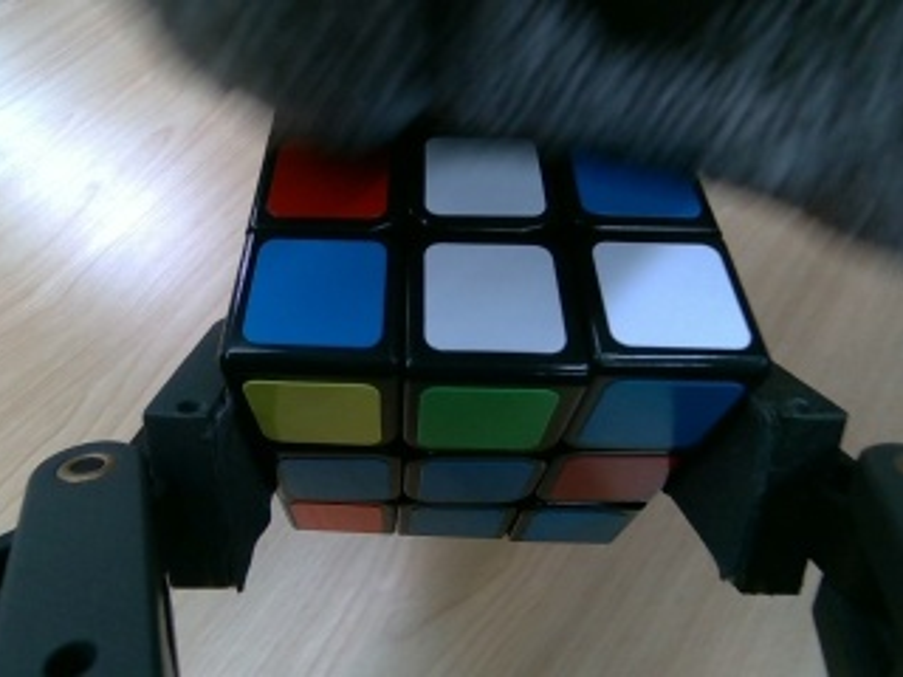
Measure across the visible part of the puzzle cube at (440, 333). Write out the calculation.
Physical span ≈ 6.2 cm
Edge pixels: (228, 322), (767, 350)
Span in pixels = √((767 − 228)² + (350 − 322)²) = 540 px
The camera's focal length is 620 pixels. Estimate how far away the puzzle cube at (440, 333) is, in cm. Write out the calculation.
Distance = focal length × physical span / span in pixels = 620 × 6.2 / 540 = 7.1 cm
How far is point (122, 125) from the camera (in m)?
0.294
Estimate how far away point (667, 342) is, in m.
0.069
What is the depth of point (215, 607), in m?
0.158
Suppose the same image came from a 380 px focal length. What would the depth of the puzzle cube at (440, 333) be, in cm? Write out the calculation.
Distance = focal length × physical span / span in pixels = 380 × 6.2 / 540 = 4.4 cm
